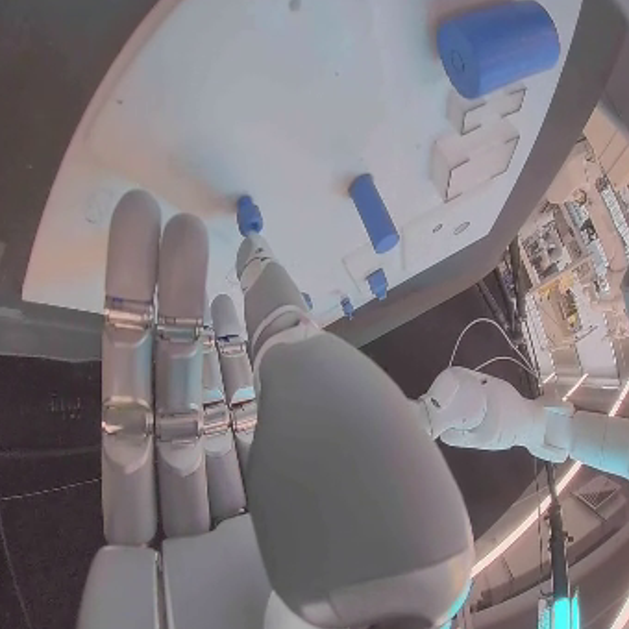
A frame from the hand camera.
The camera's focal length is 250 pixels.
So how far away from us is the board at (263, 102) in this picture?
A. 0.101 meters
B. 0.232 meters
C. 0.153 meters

A

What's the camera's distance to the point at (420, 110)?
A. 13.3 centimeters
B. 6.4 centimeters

A

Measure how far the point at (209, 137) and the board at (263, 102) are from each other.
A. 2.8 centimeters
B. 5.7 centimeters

A

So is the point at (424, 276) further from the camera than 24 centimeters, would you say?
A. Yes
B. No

A

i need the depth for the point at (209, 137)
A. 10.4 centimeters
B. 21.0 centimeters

A

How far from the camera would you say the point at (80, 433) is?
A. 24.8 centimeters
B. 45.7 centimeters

B

